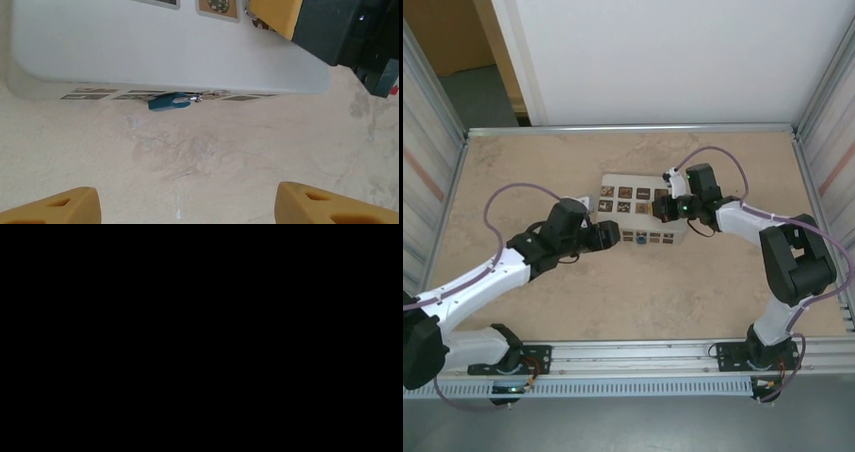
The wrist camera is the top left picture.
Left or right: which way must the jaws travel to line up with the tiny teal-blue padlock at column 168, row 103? left
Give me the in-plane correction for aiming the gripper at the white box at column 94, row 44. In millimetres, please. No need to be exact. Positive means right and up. (-46, 26)
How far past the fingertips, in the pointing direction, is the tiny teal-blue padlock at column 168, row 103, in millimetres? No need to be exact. 132
